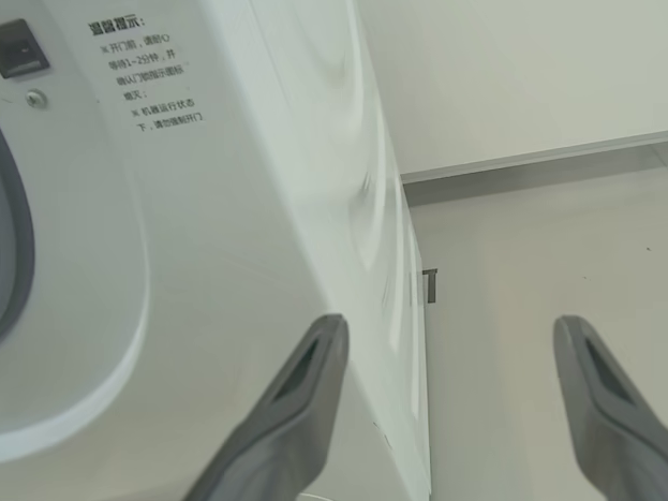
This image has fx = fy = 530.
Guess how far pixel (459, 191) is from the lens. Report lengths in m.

0.86 m

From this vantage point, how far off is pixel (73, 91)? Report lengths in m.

0.23 m

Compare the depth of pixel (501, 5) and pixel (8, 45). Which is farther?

Pixel (501, 5)

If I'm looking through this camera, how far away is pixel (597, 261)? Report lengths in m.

0.62 m

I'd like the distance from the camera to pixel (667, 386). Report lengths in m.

0.44 m

